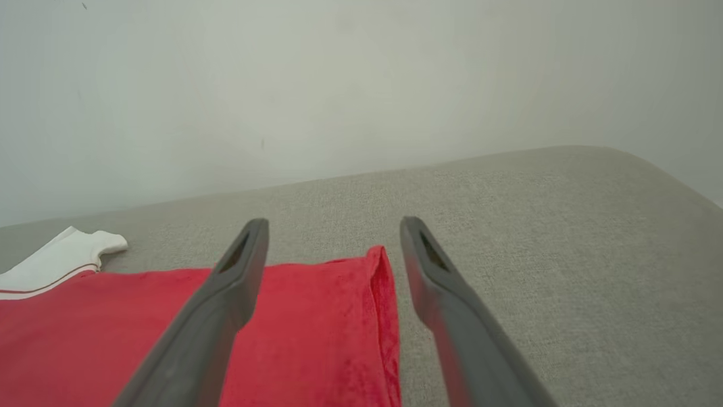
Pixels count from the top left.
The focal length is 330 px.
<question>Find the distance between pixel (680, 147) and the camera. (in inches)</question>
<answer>Around 21.6 in.</answer>
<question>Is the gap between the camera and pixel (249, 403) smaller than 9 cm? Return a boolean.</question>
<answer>False</answer>
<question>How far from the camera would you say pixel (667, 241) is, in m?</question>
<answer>Around 0.257 m.</answer>
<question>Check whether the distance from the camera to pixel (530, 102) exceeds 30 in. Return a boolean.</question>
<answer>False</answer>
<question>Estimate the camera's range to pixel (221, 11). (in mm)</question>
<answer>Around 441 mm.</answer>
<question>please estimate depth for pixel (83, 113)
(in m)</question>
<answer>Around 0.505 m.</answer>
